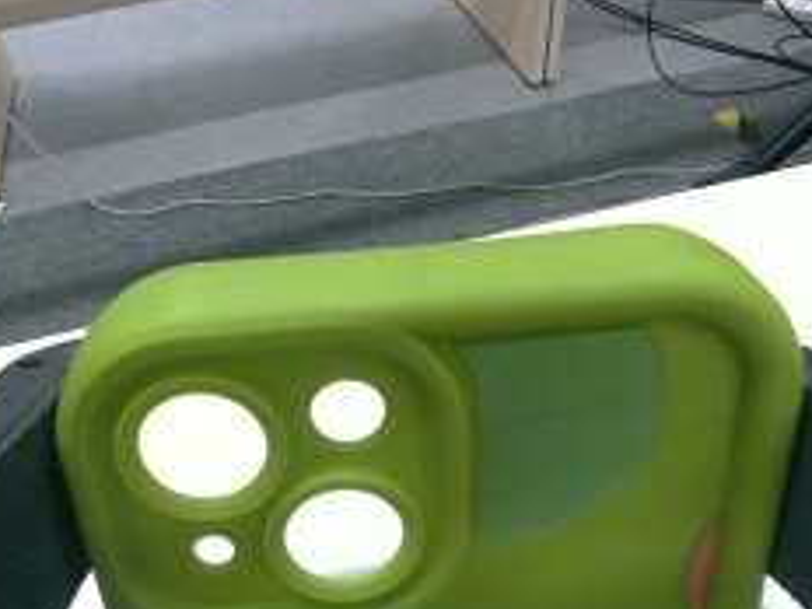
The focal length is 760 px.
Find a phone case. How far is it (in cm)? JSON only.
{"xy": [425, 453], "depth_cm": 6.7}
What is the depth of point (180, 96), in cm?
176.7
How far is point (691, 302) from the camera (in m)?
0.065
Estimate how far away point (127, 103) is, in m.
1.768
